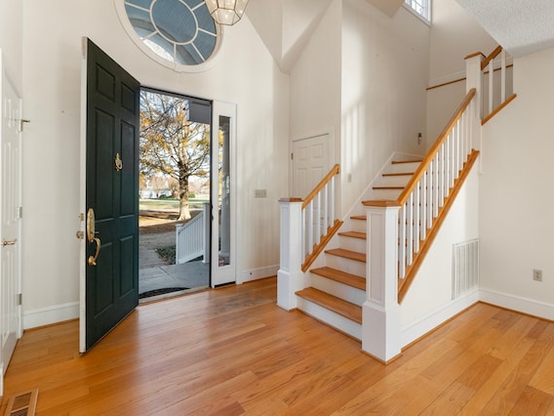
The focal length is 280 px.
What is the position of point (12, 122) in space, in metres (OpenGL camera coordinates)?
(-2.07, 0.67, -2.21)

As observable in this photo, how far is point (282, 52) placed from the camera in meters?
3.90

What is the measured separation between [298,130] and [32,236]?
3344mm

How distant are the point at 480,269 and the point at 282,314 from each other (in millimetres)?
2353

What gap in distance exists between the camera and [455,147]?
2.99m

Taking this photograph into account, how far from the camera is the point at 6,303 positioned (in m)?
2.07

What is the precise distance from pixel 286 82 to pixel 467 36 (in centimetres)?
306

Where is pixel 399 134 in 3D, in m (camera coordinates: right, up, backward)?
(1.90, 1.14, -4.32)

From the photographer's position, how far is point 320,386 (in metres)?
1.83

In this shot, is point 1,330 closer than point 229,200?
Yes

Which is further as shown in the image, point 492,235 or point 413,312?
point 492,235

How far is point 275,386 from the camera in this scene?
1.84m

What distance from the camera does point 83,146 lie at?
219 cm

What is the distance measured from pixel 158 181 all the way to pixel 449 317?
247 inches

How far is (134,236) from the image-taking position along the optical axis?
9.91ft

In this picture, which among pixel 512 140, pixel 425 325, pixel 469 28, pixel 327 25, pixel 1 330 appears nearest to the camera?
pixel 1 330

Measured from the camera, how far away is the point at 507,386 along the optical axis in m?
1.80

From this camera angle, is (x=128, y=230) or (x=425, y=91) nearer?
(x=128, y=230)

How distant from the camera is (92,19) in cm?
283

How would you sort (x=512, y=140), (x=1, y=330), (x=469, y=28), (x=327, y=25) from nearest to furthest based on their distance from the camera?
(x=1, y=330), (x=512, y=140), (x=327, y=25), (x=469, y=28)

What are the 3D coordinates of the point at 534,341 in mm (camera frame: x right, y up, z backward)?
(2180, -1129, -2350)

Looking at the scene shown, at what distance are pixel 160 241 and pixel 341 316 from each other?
5.70 m

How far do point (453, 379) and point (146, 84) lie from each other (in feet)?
12.8
